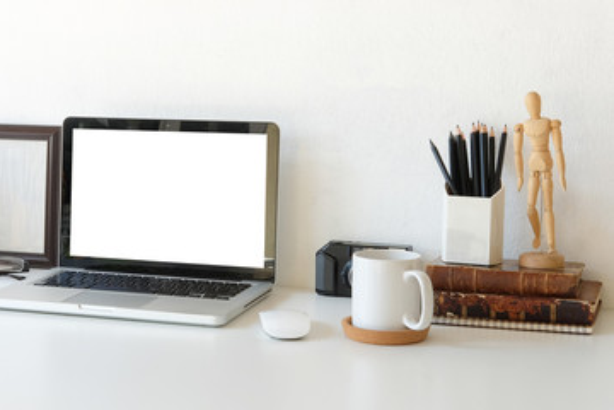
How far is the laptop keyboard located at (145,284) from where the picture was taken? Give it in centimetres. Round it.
About 192 cm from the camera.
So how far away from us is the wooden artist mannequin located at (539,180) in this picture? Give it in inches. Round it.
Approximately 72 in.
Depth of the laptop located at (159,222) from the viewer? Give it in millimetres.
Close to 1980 mm.
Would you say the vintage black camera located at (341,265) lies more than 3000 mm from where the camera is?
No
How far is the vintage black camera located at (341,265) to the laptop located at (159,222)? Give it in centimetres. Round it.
Roughly 26 cm in a straight line.
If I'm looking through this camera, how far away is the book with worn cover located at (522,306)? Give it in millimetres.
1757 mm from the camera.
